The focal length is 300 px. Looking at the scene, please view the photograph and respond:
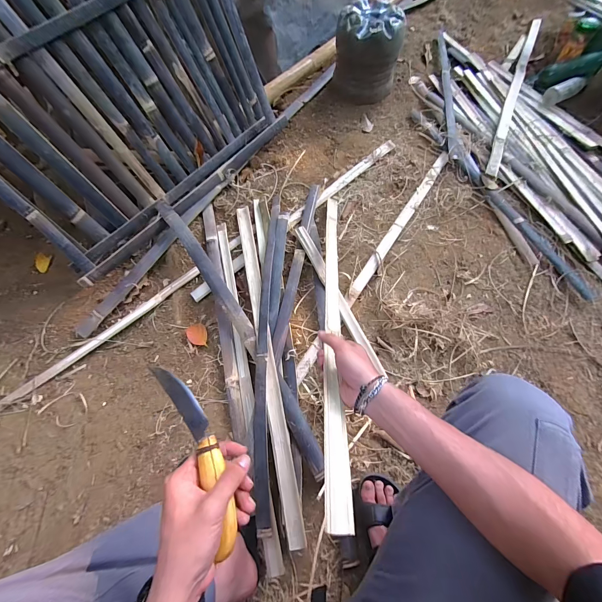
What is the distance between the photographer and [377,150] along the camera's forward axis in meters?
1.047

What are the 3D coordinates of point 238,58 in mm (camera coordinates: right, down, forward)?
(-207, -802, 960)

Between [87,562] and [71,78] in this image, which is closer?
[87,562]

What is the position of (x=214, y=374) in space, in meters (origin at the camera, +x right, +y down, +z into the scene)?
(-0.226, 0.191, 0.782)

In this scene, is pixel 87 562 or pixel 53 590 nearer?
pixel 53 590

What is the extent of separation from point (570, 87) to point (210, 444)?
164.2 cm

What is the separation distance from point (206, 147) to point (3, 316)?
0.835 meters

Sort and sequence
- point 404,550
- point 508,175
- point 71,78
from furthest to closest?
point 508,175 → point 71,78 → point 404,550

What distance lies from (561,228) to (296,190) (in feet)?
2.727

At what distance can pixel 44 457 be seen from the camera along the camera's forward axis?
0.713m

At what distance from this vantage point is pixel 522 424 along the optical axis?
351 millimetres

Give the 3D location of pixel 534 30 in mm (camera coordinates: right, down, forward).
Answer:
(1052, -1220, 1292)

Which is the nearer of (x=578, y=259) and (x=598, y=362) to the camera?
(x=598, y=362)

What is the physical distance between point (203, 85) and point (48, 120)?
1.443 ft

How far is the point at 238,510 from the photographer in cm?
30.3

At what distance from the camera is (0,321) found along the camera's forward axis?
3.038ft

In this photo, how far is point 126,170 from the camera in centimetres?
88.4

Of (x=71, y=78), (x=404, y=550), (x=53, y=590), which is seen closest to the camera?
(x=53, y=590)

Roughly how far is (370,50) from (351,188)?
49.9 cm

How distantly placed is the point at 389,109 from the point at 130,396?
4.382 ft

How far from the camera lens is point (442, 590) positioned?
330mm

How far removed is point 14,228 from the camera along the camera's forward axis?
1.133 meters

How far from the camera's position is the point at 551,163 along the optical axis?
0.970m
